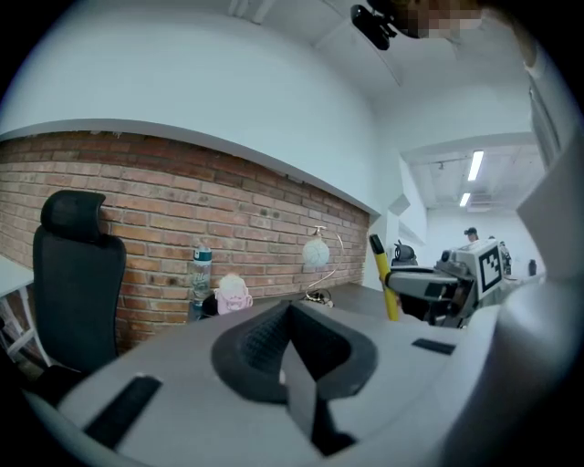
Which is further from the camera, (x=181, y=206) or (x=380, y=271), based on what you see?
(x=181, y=206)

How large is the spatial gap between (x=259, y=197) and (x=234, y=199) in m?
0.12

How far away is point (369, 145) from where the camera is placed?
111.0 centimetres

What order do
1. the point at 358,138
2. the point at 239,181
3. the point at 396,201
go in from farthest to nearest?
the point at 396,201, the point at 358,138, the point at 239,181

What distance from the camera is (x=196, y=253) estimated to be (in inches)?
17.67

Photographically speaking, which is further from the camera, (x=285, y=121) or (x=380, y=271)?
(x=285, y=121)

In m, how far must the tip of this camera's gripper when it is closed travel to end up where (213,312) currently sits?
0.50

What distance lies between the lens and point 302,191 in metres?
0.82

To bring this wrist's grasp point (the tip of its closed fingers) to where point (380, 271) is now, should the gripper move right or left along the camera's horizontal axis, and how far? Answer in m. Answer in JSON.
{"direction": "right", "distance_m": 0.121}

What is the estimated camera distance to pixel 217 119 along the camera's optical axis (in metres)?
0.41

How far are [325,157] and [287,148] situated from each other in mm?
264

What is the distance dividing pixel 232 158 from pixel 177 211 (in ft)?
1.13

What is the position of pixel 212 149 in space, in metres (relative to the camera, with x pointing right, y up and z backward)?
(-0.362, 0.386, -0.524)

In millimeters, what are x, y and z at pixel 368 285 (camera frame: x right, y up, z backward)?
(767, -529, -1221)

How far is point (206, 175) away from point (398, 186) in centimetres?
151.7

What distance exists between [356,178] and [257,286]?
38.80 inches

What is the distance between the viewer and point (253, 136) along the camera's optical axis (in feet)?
1.63

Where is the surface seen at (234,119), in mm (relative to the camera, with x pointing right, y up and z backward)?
(-231, 469, -447)

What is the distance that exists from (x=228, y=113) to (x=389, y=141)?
65.58 inches

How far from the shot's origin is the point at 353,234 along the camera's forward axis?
45.28 inches

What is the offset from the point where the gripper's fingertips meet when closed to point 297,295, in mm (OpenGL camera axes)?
(31, -314, -650)

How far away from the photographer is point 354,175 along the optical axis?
91.7 centimetres

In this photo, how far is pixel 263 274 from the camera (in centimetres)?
68.4

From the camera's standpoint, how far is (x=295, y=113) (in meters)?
0.61

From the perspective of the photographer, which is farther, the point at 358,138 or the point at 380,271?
the point at 358,138

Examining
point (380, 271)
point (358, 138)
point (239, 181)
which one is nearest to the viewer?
point (380, 271)

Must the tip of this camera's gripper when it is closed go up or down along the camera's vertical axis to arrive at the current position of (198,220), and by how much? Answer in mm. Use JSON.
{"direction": "up", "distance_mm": 107}
